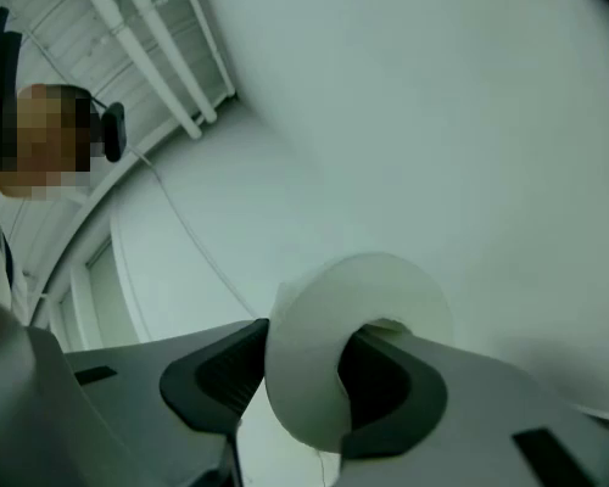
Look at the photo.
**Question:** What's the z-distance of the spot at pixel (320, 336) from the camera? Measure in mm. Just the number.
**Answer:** 82

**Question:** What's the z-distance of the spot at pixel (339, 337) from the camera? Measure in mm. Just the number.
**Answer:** 84

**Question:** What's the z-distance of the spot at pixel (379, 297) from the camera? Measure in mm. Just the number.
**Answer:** 87

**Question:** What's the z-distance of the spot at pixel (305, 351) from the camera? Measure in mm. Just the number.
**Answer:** 81

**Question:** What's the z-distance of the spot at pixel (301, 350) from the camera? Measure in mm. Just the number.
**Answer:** 80

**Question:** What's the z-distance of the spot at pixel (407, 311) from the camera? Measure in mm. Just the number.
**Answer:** 89

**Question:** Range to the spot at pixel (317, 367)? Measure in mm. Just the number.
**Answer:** 82

